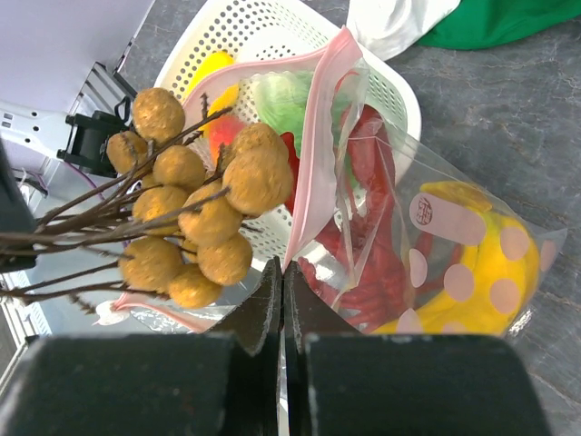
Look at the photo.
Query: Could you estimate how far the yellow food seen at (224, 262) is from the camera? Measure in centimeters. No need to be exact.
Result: 15
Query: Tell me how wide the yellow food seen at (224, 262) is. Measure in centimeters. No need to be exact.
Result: 2
